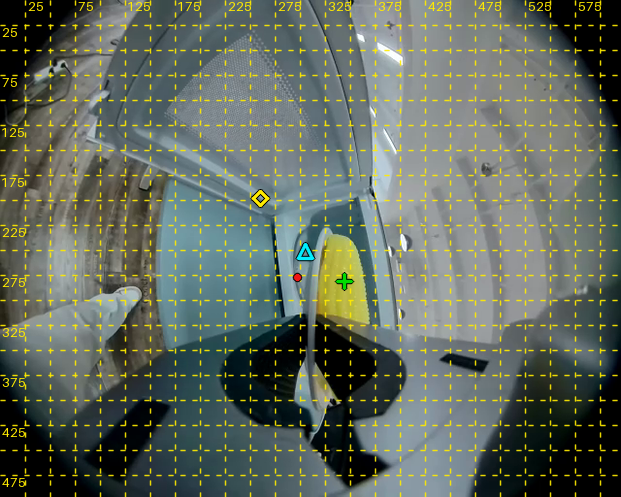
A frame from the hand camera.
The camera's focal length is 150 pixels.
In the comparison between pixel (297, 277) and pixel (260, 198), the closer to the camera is pixel (260, 198).
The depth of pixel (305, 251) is 39.4 centimetres.
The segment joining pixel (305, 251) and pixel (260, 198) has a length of 18.7 centimetres.
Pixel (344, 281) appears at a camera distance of 11.0 centimetres.
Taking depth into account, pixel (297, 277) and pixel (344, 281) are 23.4 centimetres apart.
